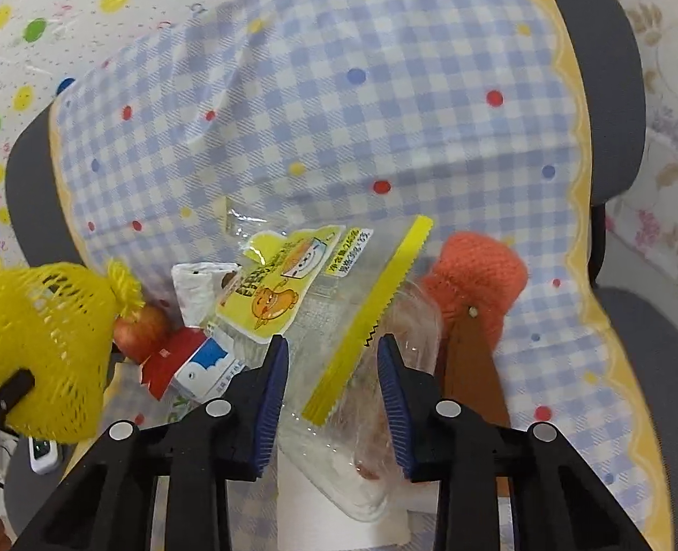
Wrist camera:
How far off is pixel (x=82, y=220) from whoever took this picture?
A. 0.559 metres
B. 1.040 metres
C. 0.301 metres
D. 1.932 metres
C. 0.301 metres
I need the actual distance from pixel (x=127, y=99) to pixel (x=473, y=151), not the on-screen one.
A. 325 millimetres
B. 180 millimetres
A. 325 millimetres
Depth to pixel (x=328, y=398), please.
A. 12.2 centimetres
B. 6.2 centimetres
A. 12.2 centimetres
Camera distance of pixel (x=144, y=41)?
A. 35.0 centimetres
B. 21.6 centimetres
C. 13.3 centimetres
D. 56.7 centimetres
B. 21.6 centimetres
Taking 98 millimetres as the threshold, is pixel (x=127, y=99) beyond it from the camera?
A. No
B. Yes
B. Yes
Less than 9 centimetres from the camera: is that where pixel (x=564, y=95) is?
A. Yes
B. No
B. No
